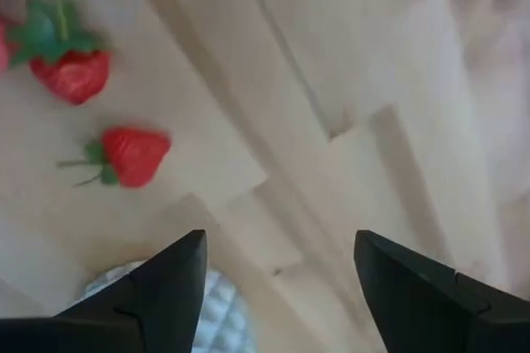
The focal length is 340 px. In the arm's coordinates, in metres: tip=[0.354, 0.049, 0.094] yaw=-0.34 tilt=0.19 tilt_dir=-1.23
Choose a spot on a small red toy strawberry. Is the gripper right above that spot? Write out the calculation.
Small red toy strawberry: at (130, 150)
Where the gripper would land: (255, 134)
Offset right in the picture ≈ -0.066 m
Offset up in the picture ≈ 0.001 m
Picture right, in the arm's axes = (cos(yaw), sin(yaw)) = (cos(-0.34), sin(-0.34)) = (0.943, -0.333)
Picture up, in the arm's axes = (-sin(yaw), cos(yaw)) = (0.333, 0.943)
Move = offset right · picture right + offset up · picture up = -0.066 · (0.943, -0.333) + 0.001 · (0.333, 0.943) = (-0.062, 0.023) m
New position = tip + move = (0.354, 0.049) + (-0.062, 0.023) = (0.292, 0.072) m
Length of the move = √((-0.062)² + 0.023²) = 0.066 m
Lined up (within 0.02 m)? 0.066 ≥ 0.02, so no
